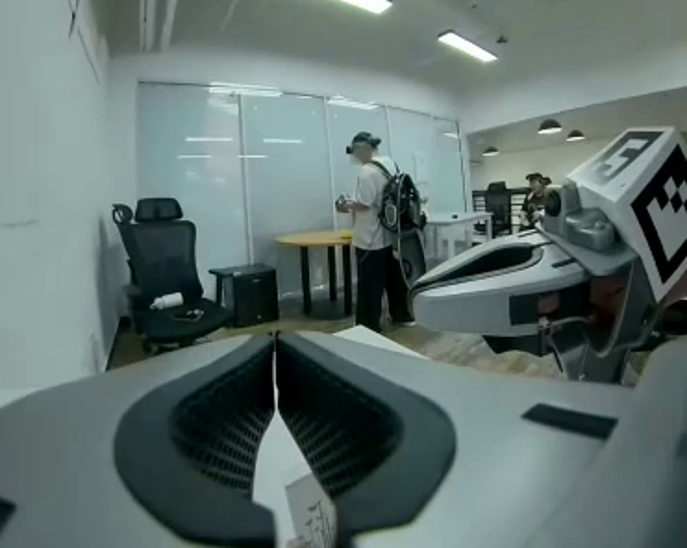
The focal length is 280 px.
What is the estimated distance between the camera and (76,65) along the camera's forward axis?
758mm

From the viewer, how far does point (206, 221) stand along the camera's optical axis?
2402mm

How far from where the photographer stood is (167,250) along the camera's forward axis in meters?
1.65

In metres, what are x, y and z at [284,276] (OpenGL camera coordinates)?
(-0.629, -0.041, -3.016)

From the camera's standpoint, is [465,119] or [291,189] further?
[465,119]

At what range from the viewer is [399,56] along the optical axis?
3506mm

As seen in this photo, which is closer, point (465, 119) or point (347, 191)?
point (347, 191)

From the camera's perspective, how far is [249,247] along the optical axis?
2713 millimetres

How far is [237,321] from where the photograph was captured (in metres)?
2.29

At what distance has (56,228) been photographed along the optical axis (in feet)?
2.58

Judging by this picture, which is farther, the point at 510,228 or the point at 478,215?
the point at 510,228

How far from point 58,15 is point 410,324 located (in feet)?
9.91

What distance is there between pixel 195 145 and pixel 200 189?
17.40 inches

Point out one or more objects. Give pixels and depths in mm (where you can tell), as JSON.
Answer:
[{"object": "card", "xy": [310, 530]}, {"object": "office chair", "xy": [160, 267], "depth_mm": 1617}, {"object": "standing person", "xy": [371, 223], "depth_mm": 2082}]

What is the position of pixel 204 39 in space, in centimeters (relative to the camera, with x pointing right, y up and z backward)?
(-129.1, 232.6, -191.2)

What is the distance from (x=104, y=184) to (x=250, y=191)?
4.587ft

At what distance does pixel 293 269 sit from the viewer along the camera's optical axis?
3.07m

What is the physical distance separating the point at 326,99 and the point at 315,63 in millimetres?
462
